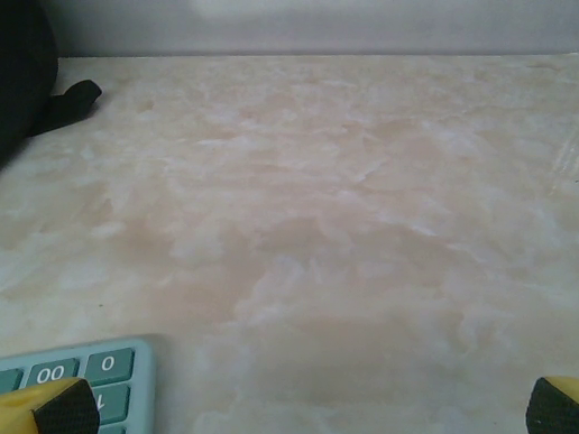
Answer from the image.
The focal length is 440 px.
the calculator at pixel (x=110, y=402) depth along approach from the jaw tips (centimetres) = 5.0
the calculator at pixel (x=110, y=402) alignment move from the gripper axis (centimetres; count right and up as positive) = [-7.5, -5.4]
